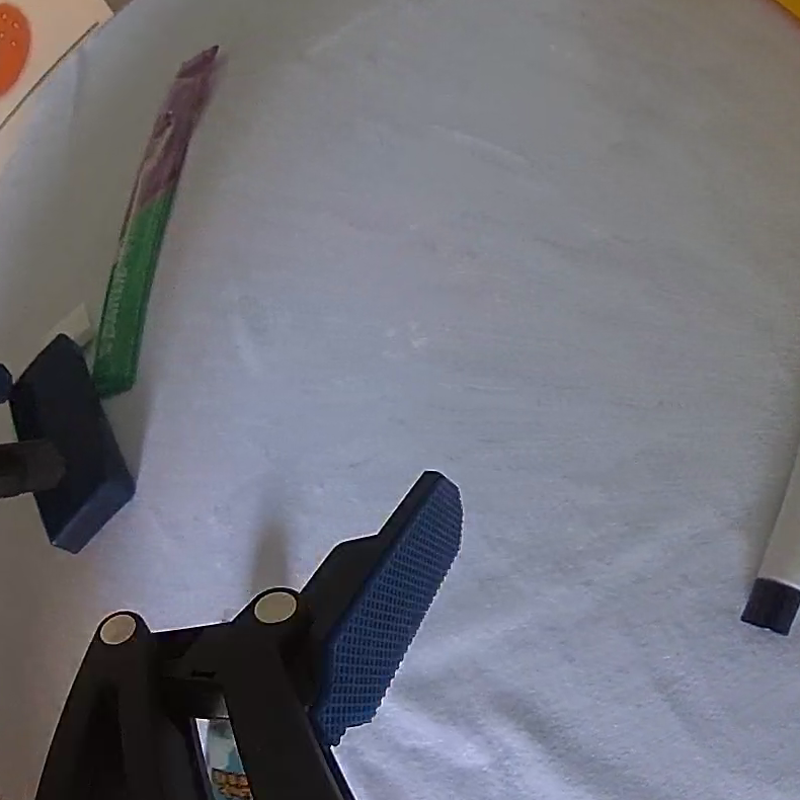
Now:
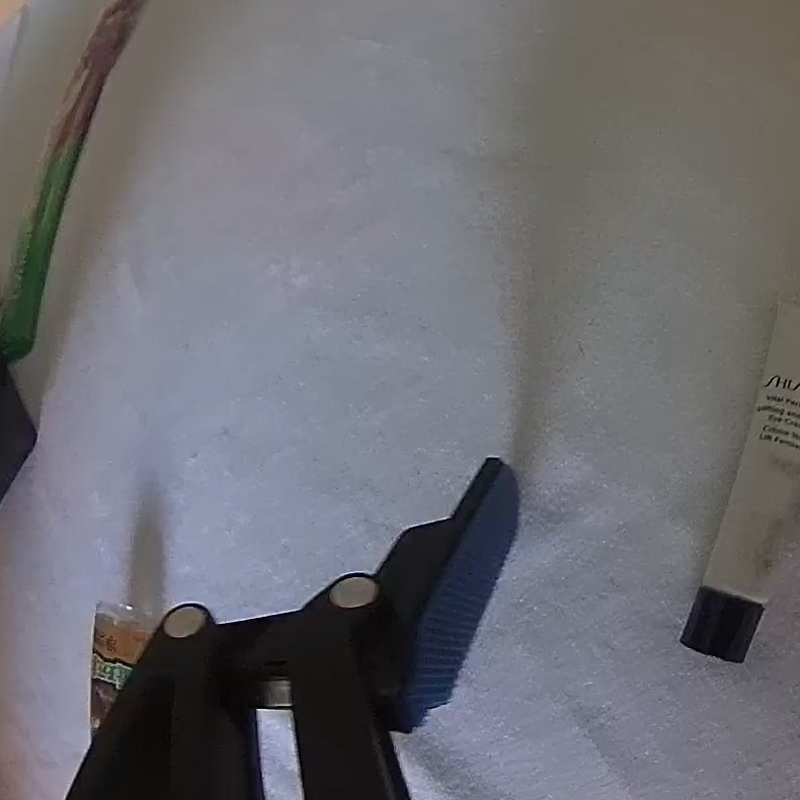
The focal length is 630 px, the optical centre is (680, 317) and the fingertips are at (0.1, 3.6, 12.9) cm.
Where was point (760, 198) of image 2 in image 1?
[796, 281]
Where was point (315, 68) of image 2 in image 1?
[411, 149]
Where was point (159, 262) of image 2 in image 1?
[275, 317]
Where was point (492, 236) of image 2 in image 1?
[586, 312]
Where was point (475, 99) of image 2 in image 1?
[562, 191]
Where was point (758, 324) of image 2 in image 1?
[797, 383]
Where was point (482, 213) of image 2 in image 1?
[577, 292]
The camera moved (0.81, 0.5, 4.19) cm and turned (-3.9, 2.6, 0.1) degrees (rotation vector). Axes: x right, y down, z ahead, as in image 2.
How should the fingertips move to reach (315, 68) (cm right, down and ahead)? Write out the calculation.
In image 1: (411, 149)
Lens distortion: too large to triangulate
Estimated depth ≈ 17.6 cm
Right of the camera ≈ -12.5 cm
Down from the camera ≈ -8.5 cm
From the fingertips = (right, down, depth) − fingertips = (-12.5, -8.5, 17.6) − (0.1, 3.6, 12.9) = (-12.6, -12.1, 4.7) cm
Between the fingers? no
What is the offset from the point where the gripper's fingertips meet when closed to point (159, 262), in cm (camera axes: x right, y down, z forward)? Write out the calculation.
In image 1: (275, 317)
Lens distortion: too large to triangulate
Estimated depth ≈ 15.1 cm
Right of the camera ≈ -16.9 cm
Down from the camera ≈ -1.8 cm
From the fingertips = (right, down, depth) − fingertips = (-16.9, -1.8, 15.1) − (0.1, 3.6, 12.9) = (-17.0, -5.4, 2.2) cm
Between the fingers? no
